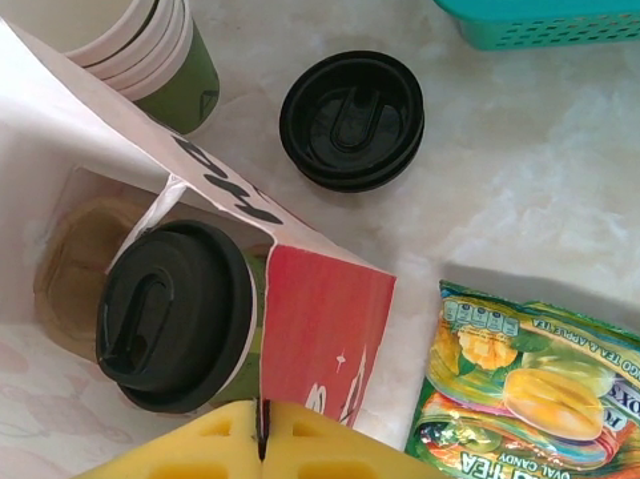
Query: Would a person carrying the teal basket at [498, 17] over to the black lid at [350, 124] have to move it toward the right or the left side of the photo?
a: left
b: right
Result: a: left
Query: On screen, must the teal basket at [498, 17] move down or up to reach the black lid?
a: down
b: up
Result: a: down
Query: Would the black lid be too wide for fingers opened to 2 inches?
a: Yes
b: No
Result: a: Yes
